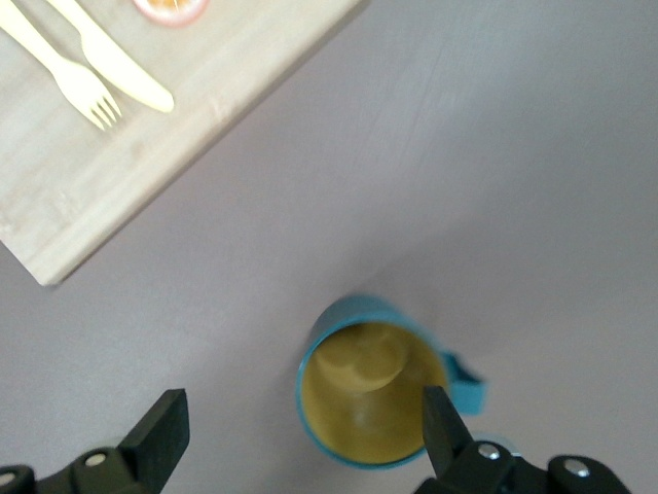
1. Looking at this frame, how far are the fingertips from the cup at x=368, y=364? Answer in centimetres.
It's 13.6cm.
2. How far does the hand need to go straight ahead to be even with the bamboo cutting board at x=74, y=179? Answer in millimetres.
132mm along the approach axis.
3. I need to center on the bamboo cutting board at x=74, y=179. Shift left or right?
It's left for the bamboo cutting board at x=74, y=179.
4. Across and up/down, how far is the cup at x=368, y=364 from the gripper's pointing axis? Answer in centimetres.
It's 3.9cm right and 4.0cm down.
